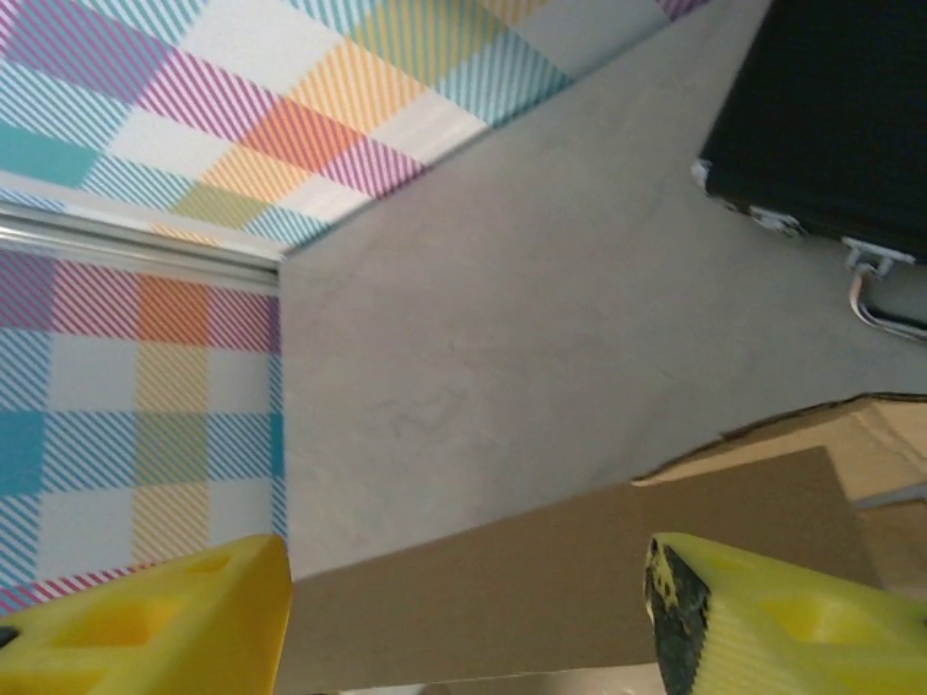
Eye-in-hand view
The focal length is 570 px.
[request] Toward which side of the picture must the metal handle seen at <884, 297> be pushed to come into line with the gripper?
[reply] left
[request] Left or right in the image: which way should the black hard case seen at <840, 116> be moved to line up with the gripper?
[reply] left
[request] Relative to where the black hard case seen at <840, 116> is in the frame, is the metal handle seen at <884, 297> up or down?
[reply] down
